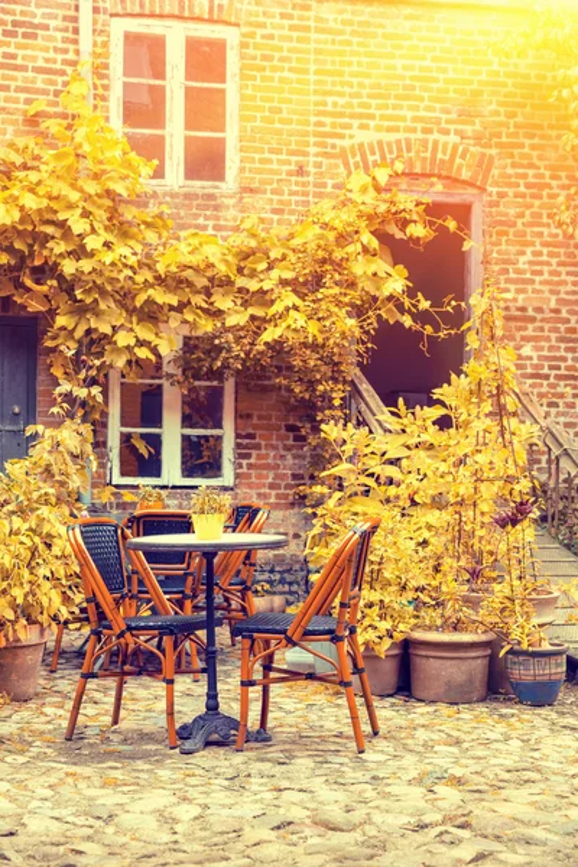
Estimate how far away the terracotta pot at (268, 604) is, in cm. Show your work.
Endpoints: (253, 603), (286, 604)
Actual size ≈ 25.1 cm
Size in the image = √((286 - 253)² + (604 - 603)²) = 33 px
Focal length ≈ 1200 px
Distance = focal length · actual size / size in the image = 1200 · 25.1 / 33 = 912.7 cm
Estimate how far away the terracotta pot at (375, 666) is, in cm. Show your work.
Endpoints: (393, 642), (393, 695)
Actual size ≈ 28.5 cm
Size in the image = 695 - 642 = 53 px
Distance = focal length · actual size / size in the image = 1200 · 28.5 / 53 = 645.3 cm
